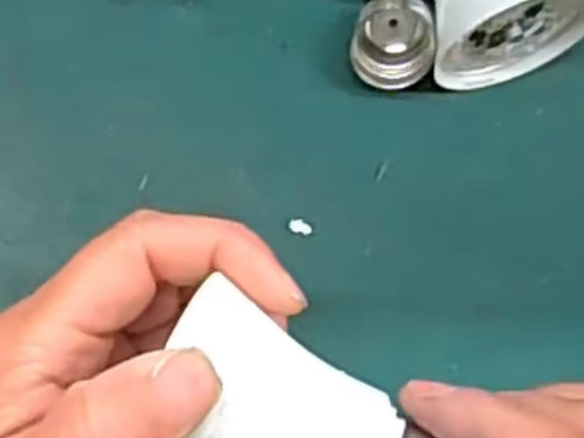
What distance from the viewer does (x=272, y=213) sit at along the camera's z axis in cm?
31.6

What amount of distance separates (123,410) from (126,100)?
0.16 m

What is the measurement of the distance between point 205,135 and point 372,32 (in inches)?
2.65

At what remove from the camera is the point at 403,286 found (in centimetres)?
32.3

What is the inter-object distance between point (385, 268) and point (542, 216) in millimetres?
59

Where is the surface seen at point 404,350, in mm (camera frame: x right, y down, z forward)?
(36, 44, 318)

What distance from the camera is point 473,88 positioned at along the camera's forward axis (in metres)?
0.34

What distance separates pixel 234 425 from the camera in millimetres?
193

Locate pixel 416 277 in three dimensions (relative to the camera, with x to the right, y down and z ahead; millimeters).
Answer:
(41, 20, 325)

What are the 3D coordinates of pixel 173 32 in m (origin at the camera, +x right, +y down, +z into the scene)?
(-0.040, -0.062, 0.317)

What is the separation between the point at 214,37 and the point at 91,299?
0.14m

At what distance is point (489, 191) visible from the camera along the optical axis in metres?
0.34

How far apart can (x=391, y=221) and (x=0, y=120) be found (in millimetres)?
134

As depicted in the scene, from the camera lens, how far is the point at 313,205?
0.32 metres

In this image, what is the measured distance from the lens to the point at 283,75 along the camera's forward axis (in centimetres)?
32.4

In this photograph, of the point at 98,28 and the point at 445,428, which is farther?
the point at 98,28

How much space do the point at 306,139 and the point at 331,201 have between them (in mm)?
22

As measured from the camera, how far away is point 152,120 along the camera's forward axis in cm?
31.1

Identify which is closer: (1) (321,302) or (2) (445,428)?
(2) (445,428)

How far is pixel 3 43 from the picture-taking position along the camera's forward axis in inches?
11.95
